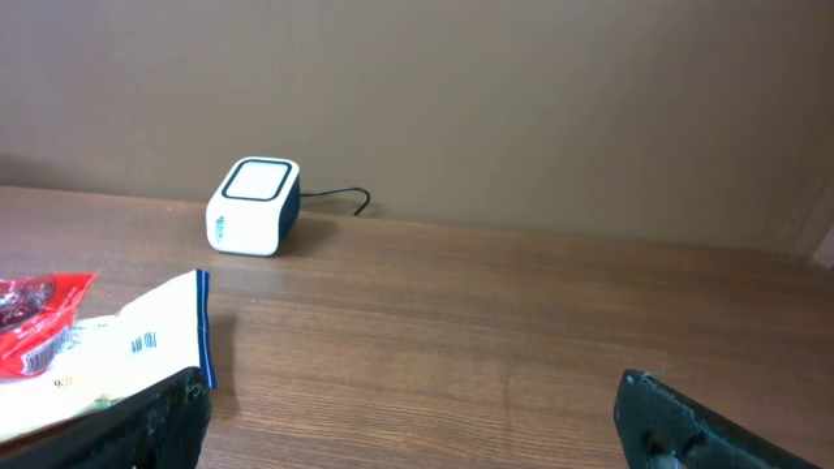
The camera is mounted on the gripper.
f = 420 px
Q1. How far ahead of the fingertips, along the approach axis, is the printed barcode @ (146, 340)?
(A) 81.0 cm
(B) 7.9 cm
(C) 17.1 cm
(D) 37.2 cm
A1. C

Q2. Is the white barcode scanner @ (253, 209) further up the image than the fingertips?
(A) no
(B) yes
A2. B

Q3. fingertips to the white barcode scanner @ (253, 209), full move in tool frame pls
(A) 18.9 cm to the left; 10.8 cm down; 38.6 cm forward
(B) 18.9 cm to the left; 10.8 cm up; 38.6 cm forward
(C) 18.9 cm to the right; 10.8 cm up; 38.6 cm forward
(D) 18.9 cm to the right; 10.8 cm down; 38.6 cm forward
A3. A

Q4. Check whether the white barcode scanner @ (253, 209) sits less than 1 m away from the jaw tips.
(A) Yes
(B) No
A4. A

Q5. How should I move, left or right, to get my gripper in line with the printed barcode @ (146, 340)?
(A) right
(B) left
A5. B

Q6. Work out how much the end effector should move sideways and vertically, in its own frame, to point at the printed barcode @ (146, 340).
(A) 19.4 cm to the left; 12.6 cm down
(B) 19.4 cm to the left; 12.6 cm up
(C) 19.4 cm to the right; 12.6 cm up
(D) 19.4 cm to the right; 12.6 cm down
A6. A

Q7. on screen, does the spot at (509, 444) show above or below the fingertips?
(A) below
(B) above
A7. A

